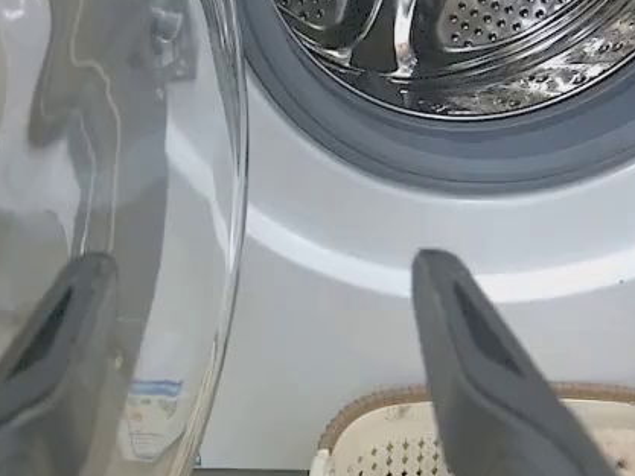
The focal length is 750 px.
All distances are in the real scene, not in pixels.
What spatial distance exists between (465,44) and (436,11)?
52mm

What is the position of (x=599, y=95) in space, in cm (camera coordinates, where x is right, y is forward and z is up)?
(18.8, 50.6, 9.6)

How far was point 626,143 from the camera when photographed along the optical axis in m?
0.493

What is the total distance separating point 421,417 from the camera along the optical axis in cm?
59.8

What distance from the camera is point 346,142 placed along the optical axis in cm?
50.1

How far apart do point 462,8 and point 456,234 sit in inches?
15.57

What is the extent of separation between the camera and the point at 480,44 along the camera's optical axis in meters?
0.853

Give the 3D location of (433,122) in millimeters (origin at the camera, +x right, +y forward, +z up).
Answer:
(79, 520, 80)

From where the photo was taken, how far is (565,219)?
528 mm

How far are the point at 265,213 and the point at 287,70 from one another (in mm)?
110

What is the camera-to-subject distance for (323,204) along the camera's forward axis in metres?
0.529

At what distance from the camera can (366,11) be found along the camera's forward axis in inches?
32.93

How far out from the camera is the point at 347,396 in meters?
0.616

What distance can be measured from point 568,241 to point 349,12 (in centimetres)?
41.9

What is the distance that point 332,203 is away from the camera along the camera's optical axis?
1.730 feet

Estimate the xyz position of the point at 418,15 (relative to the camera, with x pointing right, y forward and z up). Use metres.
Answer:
(0.111, 0.839, 0.249)
